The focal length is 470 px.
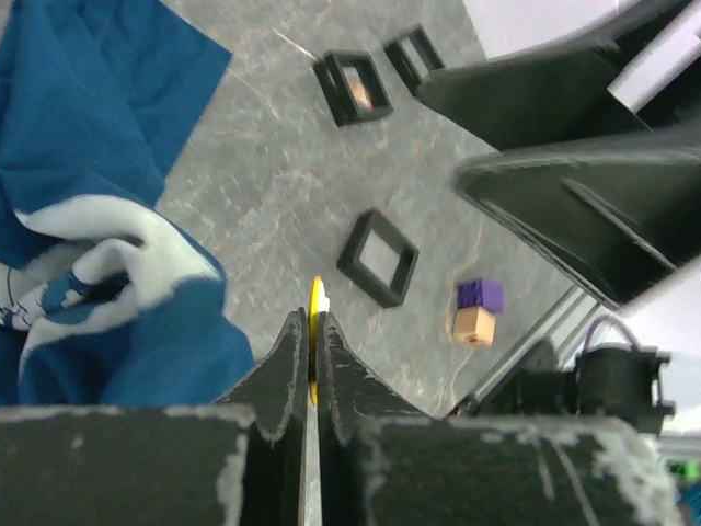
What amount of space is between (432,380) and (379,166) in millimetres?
225

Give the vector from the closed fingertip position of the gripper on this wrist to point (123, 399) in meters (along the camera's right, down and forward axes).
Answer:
(-0.082, 0.037, 0.040)

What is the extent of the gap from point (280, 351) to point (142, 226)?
0.120 m

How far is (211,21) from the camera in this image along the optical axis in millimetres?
400

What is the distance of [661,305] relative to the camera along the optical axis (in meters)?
0.721

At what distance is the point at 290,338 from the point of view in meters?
0.116

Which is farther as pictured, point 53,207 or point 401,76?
point 401,76

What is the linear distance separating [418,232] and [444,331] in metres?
0.108

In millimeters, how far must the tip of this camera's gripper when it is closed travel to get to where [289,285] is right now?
243

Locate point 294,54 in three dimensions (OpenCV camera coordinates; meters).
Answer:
(-0.055, -0.203, 0.456)

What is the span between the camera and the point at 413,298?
1.591ft

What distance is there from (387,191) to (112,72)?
0.277 meters

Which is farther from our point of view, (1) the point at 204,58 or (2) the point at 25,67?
(1) the point at 204,58

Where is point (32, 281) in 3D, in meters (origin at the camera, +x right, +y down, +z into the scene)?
(-0.177, 0.010, 0.251)

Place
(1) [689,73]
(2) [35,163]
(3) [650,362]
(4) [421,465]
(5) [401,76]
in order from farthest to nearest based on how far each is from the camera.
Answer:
(5) [401,76], (3) [650,362], (2) [35,163], (1) [689,73], (4) [421,465]

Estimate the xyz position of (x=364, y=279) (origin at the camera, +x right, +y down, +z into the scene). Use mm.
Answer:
(12, 16, 434)

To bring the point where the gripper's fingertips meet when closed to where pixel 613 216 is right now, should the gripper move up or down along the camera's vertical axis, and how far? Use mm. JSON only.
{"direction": "up", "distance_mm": 35}

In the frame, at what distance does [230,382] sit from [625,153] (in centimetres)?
19.3

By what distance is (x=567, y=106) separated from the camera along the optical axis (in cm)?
23.3

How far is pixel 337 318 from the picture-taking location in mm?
415

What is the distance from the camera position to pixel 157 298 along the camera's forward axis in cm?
18.2

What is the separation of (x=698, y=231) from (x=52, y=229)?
277 mm

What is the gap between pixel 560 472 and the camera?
3.2 centimetres

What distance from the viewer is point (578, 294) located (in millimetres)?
723

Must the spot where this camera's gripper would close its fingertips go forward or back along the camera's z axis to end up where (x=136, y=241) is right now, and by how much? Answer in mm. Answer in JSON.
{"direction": "forward", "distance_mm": 52}

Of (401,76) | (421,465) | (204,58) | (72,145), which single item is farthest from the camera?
(401,76)

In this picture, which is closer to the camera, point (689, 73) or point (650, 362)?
point (689, 73)
